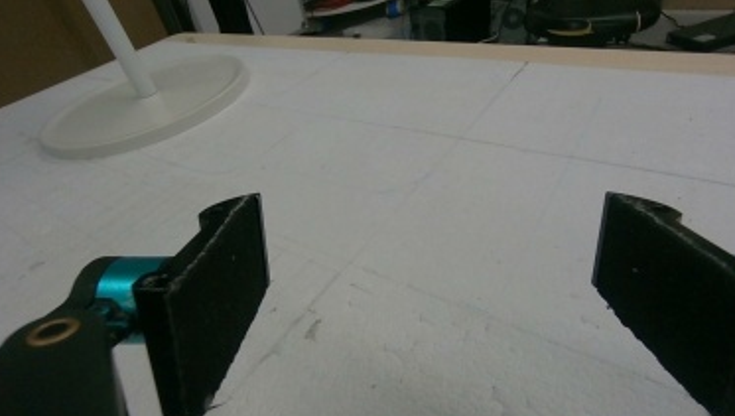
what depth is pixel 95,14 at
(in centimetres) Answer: 39.1 cm
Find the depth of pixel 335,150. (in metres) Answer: 0.308 m
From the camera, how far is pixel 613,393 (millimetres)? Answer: 143 mm
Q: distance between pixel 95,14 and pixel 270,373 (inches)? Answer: 15.1 in
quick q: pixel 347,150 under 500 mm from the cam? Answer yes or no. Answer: yes
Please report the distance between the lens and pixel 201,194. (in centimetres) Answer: 30.0 cm
